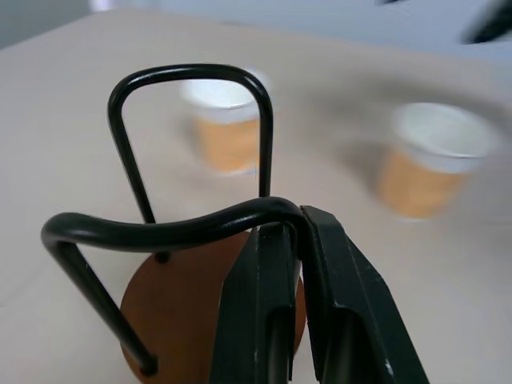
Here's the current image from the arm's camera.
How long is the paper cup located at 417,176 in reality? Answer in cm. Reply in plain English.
From one end to the other, the paper cup located at 417,176 is roughly 9.8 cm.

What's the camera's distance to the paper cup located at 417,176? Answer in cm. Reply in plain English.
The estimated depth of the paper cup located at 417,176 from the camera is 24.6 cm.

